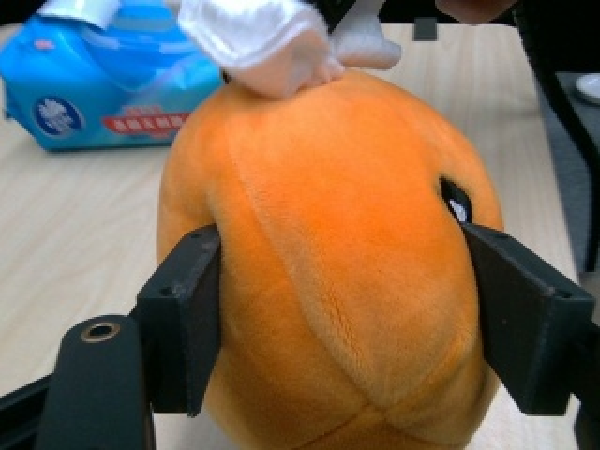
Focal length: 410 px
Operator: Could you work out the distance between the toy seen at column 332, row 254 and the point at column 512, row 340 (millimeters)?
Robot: Just about 37 mm.
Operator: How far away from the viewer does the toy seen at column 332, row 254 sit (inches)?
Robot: Estimated at 2.9 in.
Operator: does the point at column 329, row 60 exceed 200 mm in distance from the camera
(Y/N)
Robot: N
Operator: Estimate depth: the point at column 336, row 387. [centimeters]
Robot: Somewhere near 7.2 cm.
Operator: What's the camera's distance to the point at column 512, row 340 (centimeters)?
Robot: Approximately 7.4 cm.
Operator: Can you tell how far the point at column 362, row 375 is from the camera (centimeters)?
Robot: The depth is 7.1 cm.
